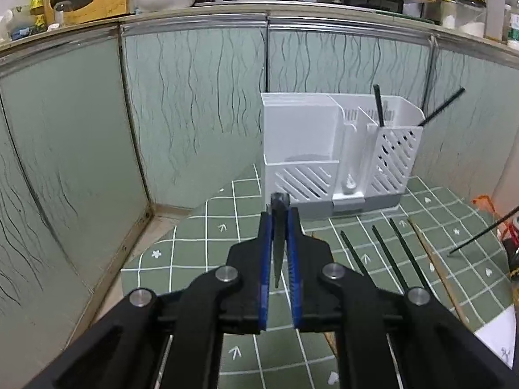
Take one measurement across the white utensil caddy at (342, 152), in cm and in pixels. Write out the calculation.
Physical size ≈ 18.4 cm
Edge pixels: (342, 94), (342, 211)
Size in pixels = 211 - 94 = 117 px
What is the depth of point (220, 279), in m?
0.077
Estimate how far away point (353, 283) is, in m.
0.073
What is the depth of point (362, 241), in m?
0.387
